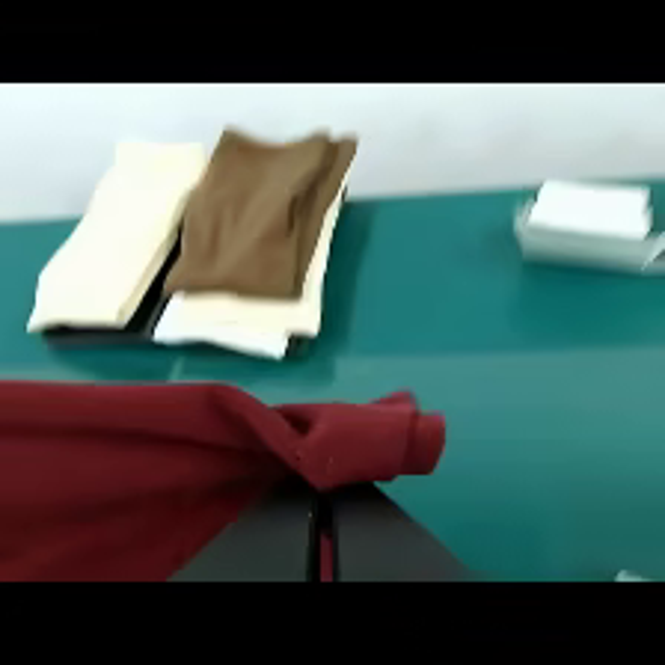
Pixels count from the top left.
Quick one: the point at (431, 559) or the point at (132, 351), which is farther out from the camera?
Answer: The point at (132, 351), by depth.
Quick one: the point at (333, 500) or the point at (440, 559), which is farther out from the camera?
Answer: The point at (333, 500), by depth.
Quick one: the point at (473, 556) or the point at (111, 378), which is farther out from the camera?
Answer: The point at (111, 378), by depth.
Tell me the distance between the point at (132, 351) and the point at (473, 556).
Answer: ~454 mm
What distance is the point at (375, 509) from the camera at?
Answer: 133 mm from the camera.
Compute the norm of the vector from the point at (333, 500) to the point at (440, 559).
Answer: They're about 37 mm apart.
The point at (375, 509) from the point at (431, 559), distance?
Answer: That's roughly 23 mm.
